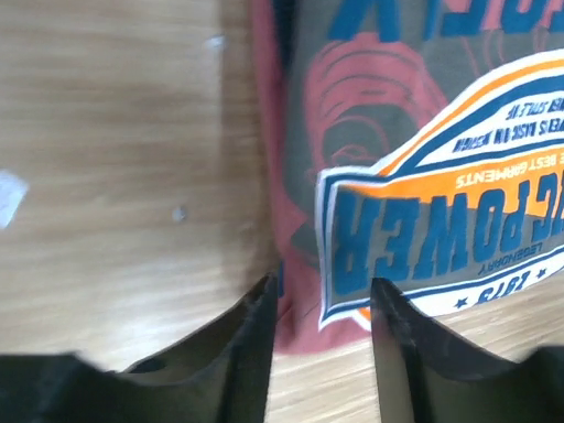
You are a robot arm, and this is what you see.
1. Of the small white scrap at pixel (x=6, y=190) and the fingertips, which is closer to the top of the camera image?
the small white scrap at pixel (x=6, y=190)
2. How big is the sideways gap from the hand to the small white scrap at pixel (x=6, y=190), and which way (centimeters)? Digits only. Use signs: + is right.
-8.5
